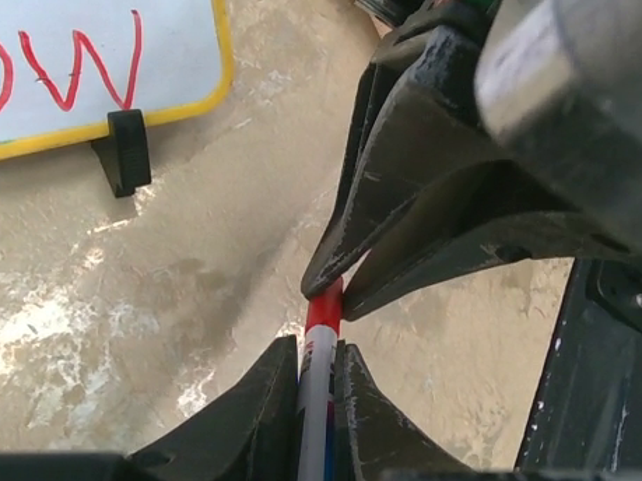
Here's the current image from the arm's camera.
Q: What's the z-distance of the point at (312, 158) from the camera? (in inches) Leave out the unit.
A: 11.7
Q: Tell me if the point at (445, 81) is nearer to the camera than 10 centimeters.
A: yes
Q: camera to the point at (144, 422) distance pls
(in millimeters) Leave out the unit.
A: 222
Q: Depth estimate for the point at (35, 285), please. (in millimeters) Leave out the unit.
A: 221
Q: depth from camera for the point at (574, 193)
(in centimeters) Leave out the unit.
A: 4.3
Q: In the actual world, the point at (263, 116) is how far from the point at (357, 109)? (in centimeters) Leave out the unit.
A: 12.1
